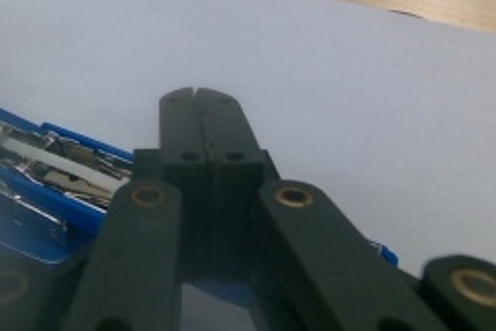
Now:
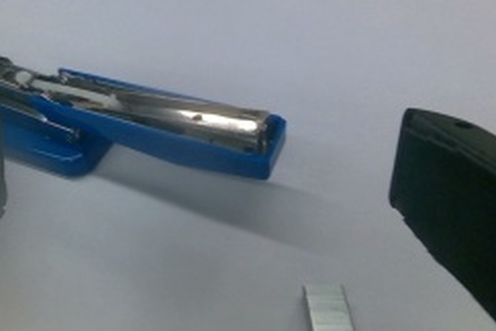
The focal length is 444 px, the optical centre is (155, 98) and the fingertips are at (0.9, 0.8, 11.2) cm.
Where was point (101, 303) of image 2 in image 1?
out of view
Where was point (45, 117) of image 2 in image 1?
[18, 195]
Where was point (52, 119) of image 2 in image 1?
[27, 199]
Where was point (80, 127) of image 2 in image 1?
[69, 218]
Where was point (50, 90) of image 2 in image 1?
[27, 158]
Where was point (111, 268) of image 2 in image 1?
out of view
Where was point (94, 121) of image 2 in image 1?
[95, 217]
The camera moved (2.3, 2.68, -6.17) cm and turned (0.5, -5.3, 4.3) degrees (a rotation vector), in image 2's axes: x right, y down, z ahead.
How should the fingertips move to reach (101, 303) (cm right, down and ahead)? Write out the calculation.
Match in image 1: out of view, so can't triangulate
Depth ≈ 15.9 cm
Right of the camera = (x - centre x) * depth / focal length = (101 - 155) * 15.9 / 444 = -1.9 cm
Down from the camera = (y - centre y) * depth / focal length = (303 - 98) * 15.9 / 444 = 7.3 cm
Offset = (right, down, depth) - fingertips = (-1.9, 7.3, 15.9) - (0.9, 0.8, 11.2) = (-2.8, 6.5, 4.7) cm
If I closed now, would that point be between the fingertips? no
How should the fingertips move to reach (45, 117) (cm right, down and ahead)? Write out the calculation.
Match in image 1: (18, 195)
Lens distortion: small
Corrected for the turn = (18, 195) rotated by (-0.5, 5.3, -4.3) degrees = (69, 205)
Disparity in y = 205 - 117 = 88 px
Pixels from centre = 205 - 98 = 107 px
Depth = (focal length * move down - pixels from centre * move ahead) / disparity = (444 * 2.68 - 107 * (-6.17)) / 88 = (1189.92 - (-660.19)) / 88 = 1850.11 / 88 = 21.0 cm
Right of the camera = (x - centre x) * depth / focal length = (45 - 155) * 21.0 / 444 = -5.2 cm
Down from the camera = (y - centre y) * depth / focal length = (117 - 98) * 21.0 / 444 = 0.9 cm
Offset = (right, down, depth) - fingertips = (-5.2, 0.9, 21.0) - (0.9, 0.8, 11.2) = (-6.1, 0.1, 9.8) cm
If I closed now, would that point be between the fingertips? no
